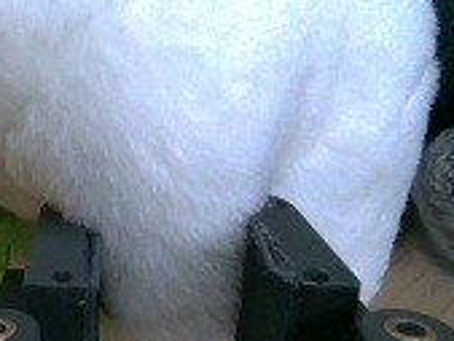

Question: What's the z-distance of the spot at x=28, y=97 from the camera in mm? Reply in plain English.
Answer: Estimated at 97 millimeters.

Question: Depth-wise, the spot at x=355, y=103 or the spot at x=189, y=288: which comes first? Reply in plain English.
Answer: That's the spot at x=189, y=288.

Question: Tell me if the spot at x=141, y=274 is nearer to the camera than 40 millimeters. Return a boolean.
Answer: False

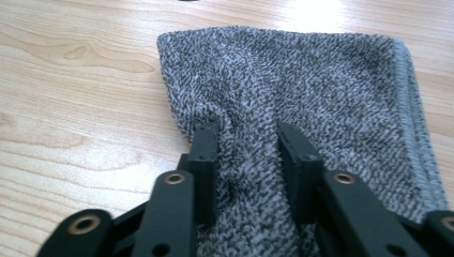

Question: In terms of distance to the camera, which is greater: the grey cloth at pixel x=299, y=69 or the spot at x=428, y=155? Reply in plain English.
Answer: The grey cloth at pixel x=299, y=69, I'd say.

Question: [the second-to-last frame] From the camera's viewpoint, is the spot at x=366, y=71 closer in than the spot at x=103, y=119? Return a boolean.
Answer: False

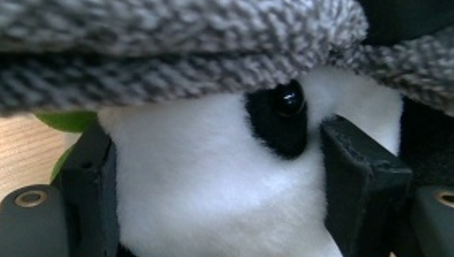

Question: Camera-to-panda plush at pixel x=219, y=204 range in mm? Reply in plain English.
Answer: Around 96 millimeters.

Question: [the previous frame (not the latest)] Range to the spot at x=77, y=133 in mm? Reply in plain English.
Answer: The spot at x=77, y=133 sits about 123 millimeters away.

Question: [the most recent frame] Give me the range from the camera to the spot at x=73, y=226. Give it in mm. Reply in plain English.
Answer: That's 81 millimeters.

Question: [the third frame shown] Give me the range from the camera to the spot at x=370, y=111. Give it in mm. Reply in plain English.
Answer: That's 113 millimeters.

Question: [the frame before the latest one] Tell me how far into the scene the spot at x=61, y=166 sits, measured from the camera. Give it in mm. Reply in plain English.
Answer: Roughly 113 millimeters.

